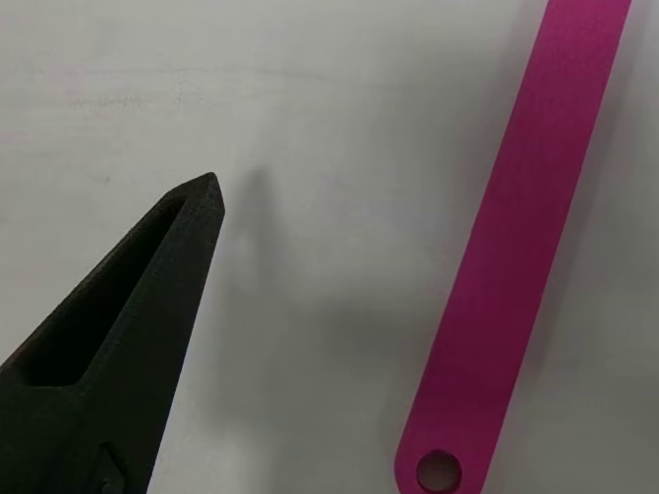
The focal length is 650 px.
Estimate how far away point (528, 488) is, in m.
0.131
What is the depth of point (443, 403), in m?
0.128
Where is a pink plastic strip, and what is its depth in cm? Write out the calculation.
Position in the image: (500, 281)
Edge pixels: (477, 219), (558, 244)
Size in the image = sqrt((558 - 477)^2 + (244 - 219)^2) = 85 px
Actual size: about 1.8 cm
Depth = focal length * actual size / size in the image = 650 * 1.8 / 85 = 13.8 cm
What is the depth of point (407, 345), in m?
0.138
